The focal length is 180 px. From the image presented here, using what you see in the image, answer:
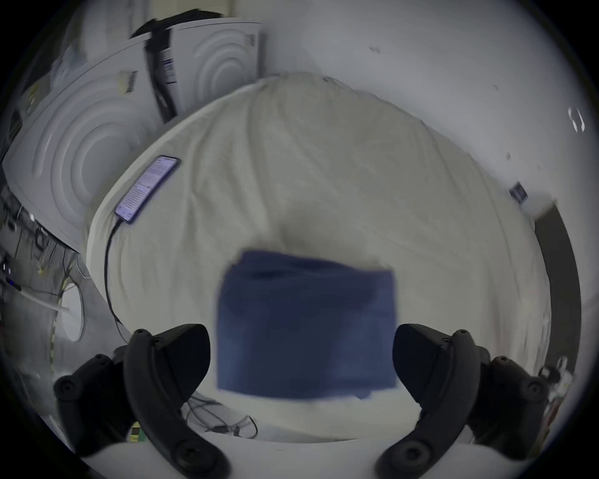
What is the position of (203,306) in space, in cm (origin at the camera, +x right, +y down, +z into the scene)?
(-11.9, 8.2, 19.0)

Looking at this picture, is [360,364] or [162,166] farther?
[162,166]

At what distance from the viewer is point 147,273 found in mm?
190

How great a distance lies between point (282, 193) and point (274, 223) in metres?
0.050

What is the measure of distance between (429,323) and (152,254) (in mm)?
431

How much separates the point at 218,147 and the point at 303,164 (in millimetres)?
163

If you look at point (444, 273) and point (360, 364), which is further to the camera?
point (444, 273)

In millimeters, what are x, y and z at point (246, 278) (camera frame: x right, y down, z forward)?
(-63, 45, 199)

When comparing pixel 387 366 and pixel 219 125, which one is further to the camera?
pixel 219 125

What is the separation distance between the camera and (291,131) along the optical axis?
0.308 m

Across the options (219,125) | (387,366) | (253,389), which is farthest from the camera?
(219,125)

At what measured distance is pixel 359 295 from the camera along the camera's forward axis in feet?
0.668

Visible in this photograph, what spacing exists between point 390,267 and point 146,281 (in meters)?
0.351

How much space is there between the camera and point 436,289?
0.748 feet

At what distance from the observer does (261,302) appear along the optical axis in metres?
0.188

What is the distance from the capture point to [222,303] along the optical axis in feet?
0.612

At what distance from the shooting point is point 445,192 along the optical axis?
0.311 m

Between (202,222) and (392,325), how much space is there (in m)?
0.294

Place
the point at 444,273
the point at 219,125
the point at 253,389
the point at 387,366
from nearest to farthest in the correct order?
1. the point at 253,389
2. the point at 387,366
3. the point at 444,273
4. the point at 219,125

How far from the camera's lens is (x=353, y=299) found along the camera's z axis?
0.200m

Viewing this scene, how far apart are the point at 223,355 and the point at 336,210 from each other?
0.244 metres

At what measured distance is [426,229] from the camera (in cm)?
26.5

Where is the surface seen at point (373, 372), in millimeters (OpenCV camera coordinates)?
(92, 165, 169)
